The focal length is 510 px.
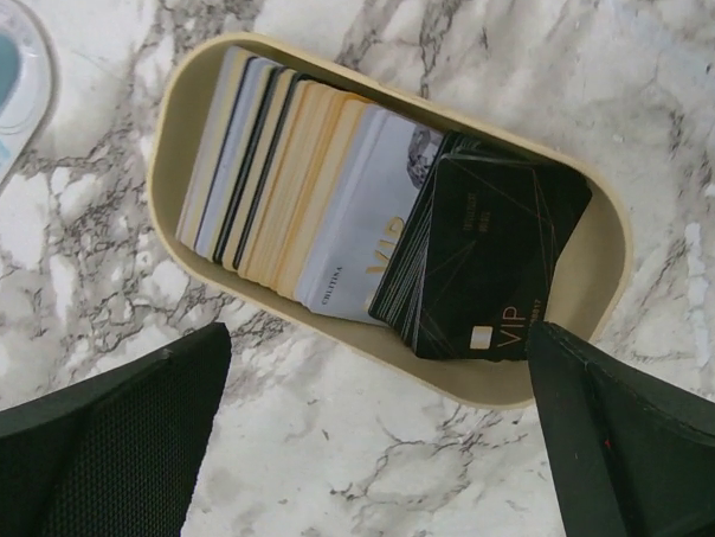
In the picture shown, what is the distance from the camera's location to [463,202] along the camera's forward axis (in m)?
0.190

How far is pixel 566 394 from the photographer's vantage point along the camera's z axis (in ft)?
0.381

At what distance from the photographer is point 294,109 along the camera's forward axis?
194 mm

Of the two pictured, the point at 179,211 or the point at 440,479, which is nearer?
the point at 179,211

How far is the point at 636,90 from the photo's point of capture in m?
0.191

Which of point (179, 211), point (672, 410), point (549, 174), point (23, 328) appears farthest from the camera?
point (23, 328)

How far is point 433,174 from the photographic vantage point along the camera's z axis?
0.197m

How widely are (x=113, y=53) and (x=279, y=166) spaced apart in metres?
0.126

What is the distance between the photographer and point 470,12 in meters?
0.205

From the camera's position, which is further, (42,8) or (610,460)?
(42,8)

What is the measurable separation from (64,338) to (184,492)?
0.783ft

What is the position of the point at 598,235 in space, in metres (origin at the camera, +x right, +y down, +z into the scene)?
(0.098, -0.013, 0.200)

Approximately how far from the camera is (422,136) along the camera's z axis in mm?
190

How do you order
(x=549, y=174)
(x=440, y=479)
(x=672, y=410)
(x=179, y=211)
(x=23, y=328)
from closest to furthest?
1. (x=672, y=410)
2. (x=549, y=174)
3. (x=179, y=211)
4. (x=440, y=479)
5. (x=23, y=328)

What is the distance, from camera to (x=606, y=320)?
200 mm

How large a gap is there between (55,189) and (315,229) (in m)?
0.175

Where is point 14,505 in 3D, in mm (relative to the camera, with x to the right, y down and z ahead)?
(-44, 31, 70)

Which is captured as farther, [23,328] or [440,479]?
[23,328]

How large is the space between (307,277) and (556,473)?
0.121m

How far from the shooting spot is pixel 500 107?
20.9 cm

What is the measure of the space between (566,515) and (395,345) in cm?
11.0

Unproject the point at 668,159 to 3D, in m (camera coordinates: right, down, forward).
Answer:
(0.124, -0.044, 0.193)

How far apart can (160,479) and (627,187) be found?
193 mm
